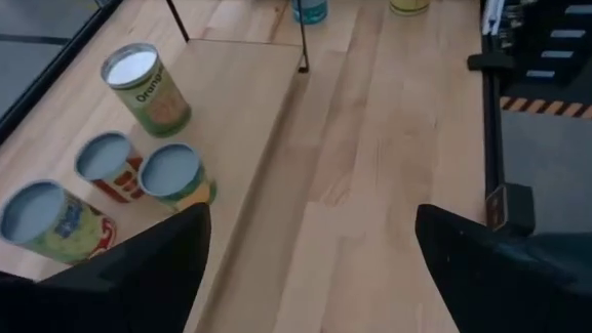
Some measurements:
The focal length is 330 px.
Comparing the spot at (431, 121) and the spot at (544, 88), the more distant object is the spot at (544, 88).
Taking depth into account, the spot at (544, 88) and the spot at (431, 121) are 41.7cm apart.
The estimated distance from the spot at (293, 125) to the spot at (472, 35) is 32.5cm.
